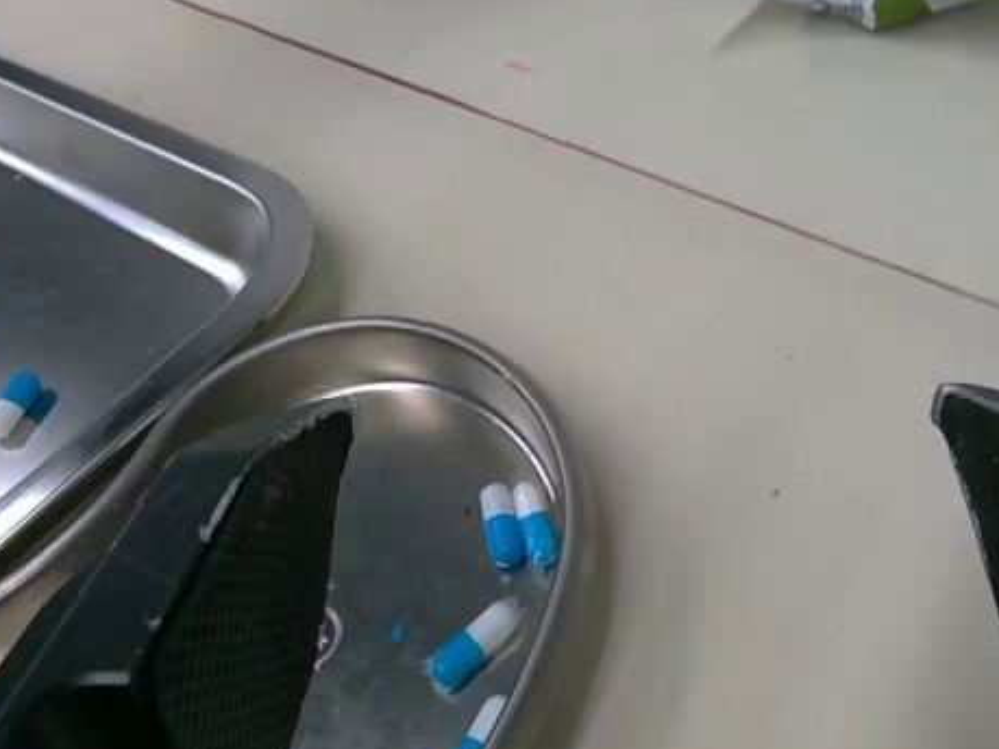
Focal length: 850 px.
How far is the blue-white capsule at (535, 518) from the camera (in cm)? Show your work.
Real span ~ 2.1 cm
Endpoints: (526, 481), (547, 566)
Span in pixels = sqrt((547 - 526)**2 + (566 - 481)**2) = 88 px
Distance = focal length * real span / span in pixels = 850 * 2.1 / 88 = 20.3 cm
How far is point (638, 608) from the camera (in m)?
0.180
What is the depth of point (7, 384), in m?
0.240
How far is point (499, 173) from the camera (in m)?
0.283
